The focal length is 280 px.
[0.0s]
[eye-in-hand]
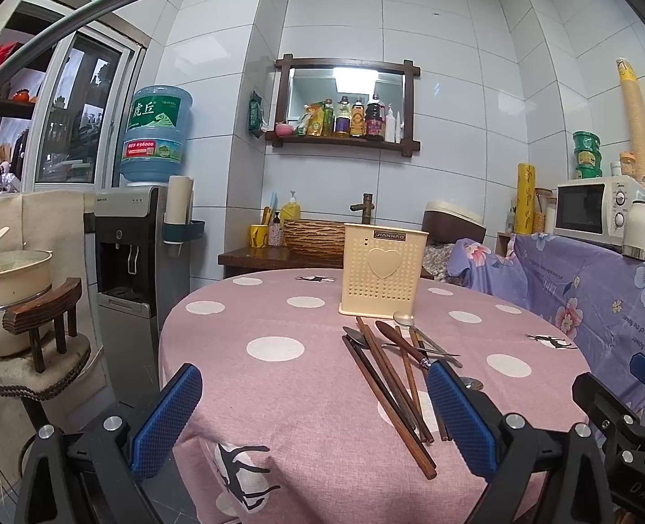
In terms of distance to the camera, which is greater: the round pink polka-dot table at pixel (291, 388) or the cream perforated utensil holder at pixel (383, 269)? cream perforated utensil holder
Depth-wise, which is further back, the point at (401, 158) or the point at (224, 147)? point at (401, 158)
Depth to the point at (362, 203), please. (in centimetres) 136.6
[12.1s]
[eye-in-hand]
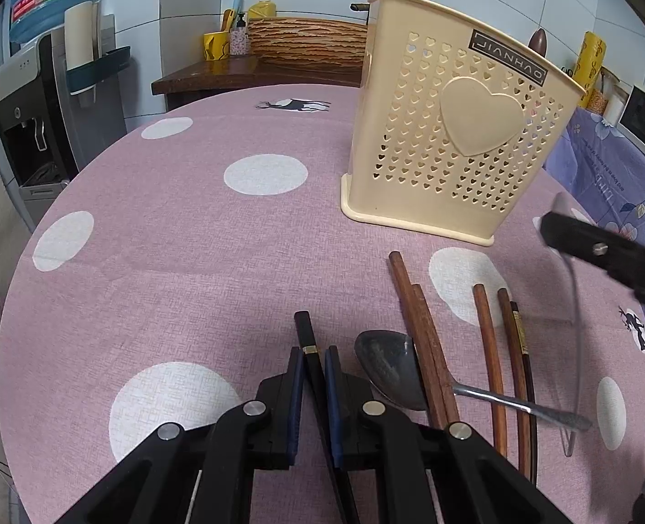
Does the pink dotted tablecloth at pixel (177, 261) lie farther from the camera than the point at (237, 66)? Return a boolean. false
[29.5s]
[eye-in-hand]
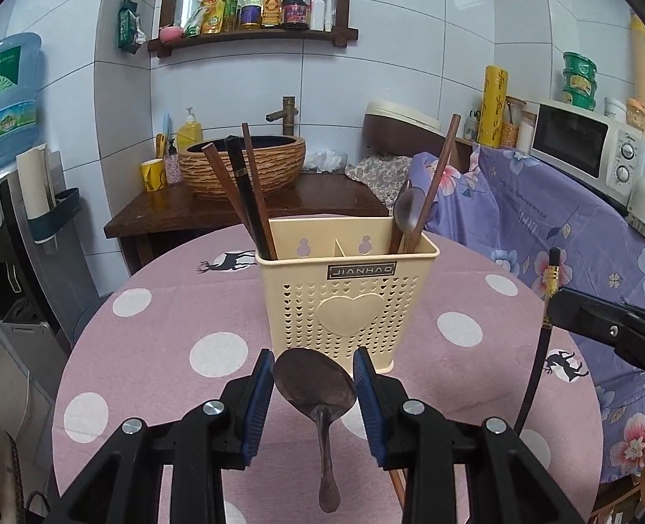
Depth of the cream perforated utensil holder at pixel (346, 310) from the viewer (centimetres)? 22.0
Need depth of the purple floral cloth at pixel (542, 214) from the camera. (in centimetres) 64.9
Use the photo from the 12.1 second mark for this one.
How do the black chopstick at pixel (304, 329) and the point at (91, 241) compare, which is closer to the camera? black chopstick at pixel (304, 329)
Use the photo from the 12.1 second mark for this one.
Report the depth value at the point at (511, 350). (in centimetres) 13.9
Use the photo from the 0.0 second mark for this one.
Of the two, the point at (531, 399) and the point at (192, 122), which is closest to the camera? point at (531, 399)
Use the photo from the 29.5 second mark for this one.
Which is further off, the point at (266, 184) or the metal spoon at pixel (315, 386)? point at (266, 184)
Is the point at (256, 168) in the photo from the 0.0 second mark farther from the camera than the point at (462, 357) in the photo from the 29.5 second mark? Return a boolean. true
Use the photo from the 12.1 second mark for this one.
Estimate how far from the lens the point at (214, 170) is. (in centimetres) 22.2
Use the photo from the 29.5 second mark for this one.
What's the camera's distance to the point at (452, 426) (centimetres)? 6.7
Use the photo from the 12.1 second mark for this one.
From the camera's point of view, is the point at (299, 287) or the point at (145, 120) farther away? point at (145, 120)
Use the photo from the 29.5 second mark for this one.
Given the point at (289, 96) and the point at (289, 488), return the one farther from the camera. point at (289, 96)
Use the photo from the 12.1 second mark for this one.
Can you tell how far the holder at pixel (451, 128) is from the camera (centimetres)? 13.5
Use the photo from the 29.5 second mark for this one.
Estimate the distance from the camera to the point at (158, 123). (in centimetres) 85.8
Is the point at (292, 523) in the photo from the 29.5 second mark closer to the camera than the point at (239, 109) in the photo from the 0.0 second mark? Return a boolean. true
